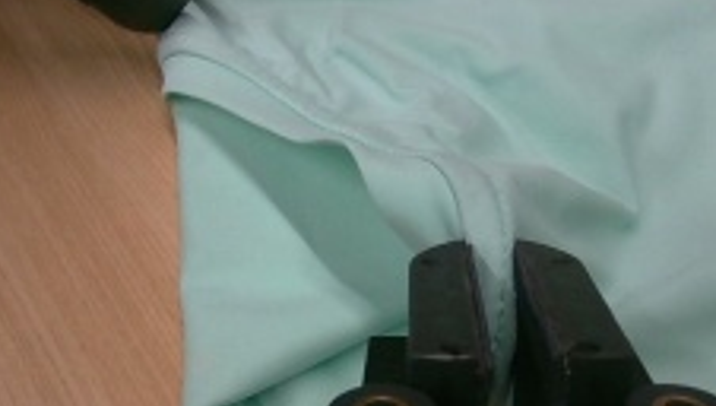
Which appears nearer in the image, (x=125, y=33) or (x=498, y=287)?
(x=498, y=287)

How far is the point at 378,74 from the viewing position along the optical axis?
19.8cm

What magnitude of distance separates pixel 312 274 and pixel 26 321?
69mm

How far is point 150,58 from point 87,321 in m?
0.085

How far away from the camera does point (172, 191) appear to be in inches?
7.23

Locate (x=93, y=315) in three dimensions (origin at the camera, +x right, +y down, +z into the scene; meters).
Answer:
(-0.061, 0.027, 0.166)

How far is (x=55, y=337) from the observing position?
0.538 ft

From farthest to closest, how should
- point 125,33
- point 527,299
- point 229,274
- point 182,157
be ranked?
point 125,33 > point 182,157 > point 229,274 > point 527,299

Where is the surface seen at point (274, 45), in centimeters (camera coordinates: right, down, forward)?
(-2.4, -4.5, 20.9)

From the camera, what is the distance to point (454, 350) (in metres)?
0.075

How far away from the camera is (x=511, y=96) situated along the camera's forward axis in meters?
0.187

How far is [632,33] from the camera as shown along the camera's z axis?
0.620ft

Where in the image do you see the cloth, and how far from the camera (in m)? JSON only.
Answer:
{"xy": [711, 172], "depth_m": 0.163}

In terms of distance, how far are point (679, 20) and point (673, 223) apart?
0.066 m

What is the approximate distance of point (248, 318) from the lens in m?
0.147

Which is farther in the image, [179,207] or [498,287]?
[179,207]

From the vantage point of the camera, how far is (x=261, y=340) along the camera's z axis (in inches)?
5.49

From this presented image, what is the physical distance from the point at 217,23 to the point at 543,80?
0.326 feet
